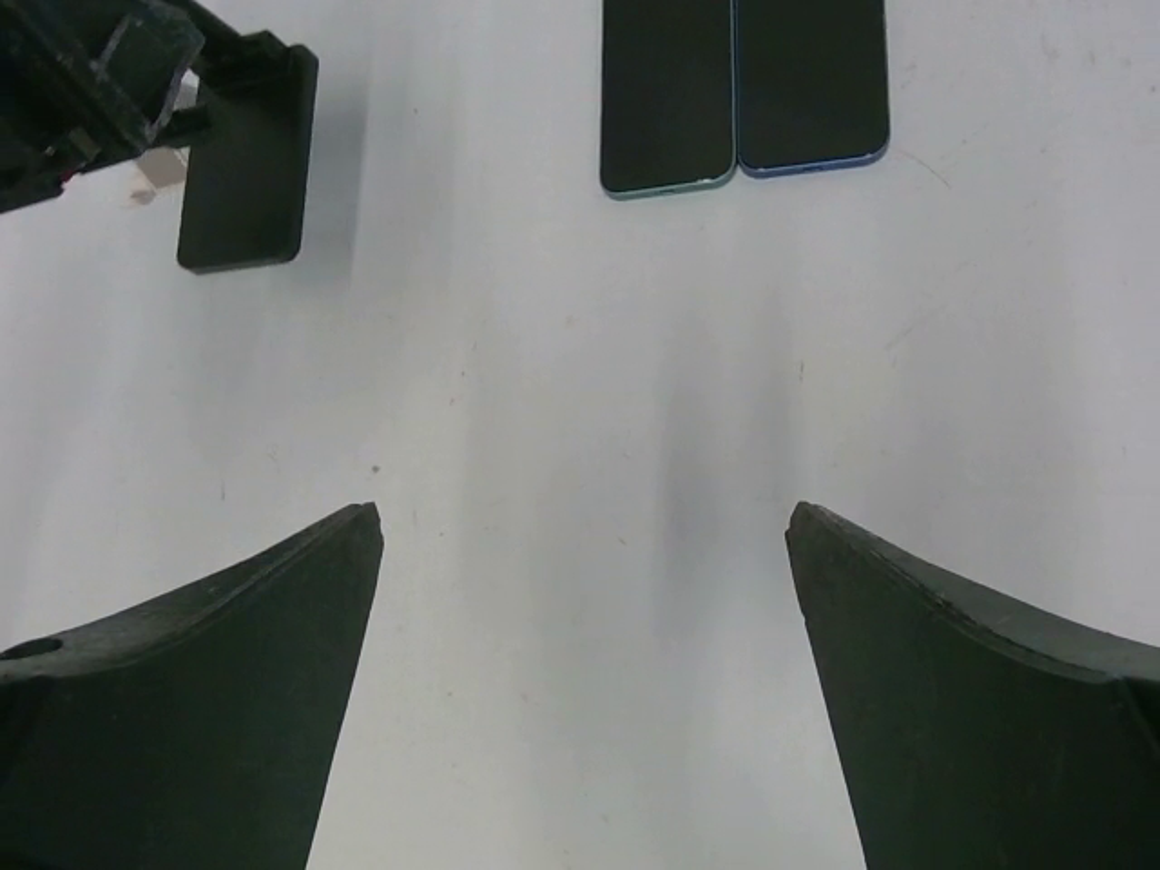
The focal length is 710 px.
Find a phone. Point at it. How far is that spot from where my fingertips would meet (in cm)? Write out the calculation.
Where the fingertips would meet: at (582, 520), depth ≈ 14.9 cm
Phone: at (666, 89), depth ≈ 36.5 cm
Forward = object depth − fingertip depth = 36.5 − 14.9 = 21.6 cm
Right of the fingertips ≈ 4.2 cm
Down from the fingertips ≈ -19.8 cm
Straight-line distance = √(forward² + right² + down²) = √(21.6² + 4.2² + (-19.8)²) = 29.6 cm
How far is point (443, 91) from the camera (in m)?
0.418
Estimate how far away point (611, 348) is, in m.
0.357
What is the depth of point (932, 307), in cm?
31.4
